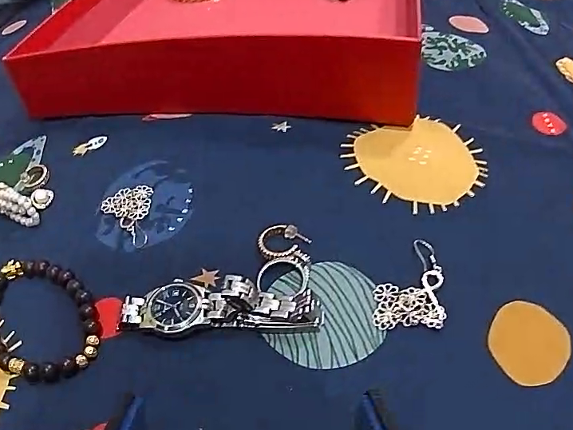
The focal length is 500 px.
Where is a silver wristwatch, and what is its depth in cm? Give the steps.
Position in the image: (182, 307)
Edge pixels: (121, 309), (317, 301)
Size in pixels = √((317 − 121)² + (309 − 301)²) = 196 px
Real size ≈ 7.7 cm
Depth = focal length × real size ÷ size in pixels = 500 × 7.7 ÷ 196 = 19.6 cm
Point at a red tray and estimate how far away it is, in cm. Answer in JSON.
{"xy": [270, 47], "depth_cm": 21.6}
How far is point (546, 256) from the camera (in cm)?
18.2
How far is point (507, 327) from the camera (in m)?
0.168
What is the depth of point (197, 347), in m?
0.184
